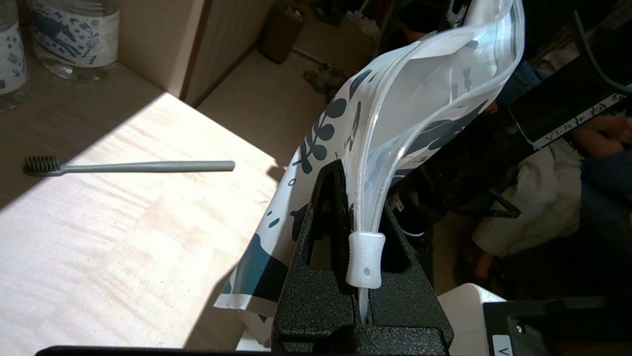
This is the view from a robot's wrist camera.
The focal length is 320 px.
1. Along the viewing direction, how far away is point (x=169, y=234)? Use inches. A rough figure will do.
around 11 inches
2. Along the viewing direction, how far away is point (x=473, y=260)? Use inches. A rough figure will do.
around 59 inches
3. Along the viewing direction, how far away is point (x=544, y=191)? Use inches. A rough figure will do.
around 50 inches
4. Along the viewing direction, how far away is point (x=185, y=216)? Use inches. A rough figure will do.
around 12 inches
